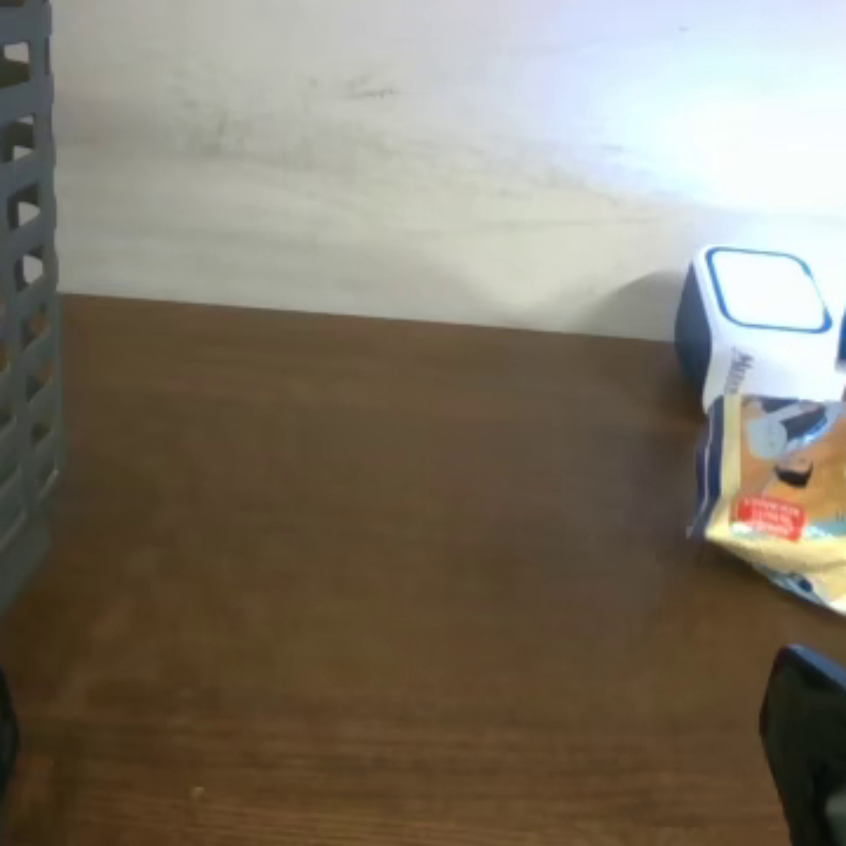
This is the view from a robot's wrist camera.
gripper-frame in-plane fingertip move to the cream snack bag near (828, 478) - right 20.6 centimeters / down 10.9 centimeters
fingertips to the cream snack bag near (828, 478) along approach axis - 24.3 centimeters
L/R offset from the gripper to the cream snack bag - right 20.6 centimeters
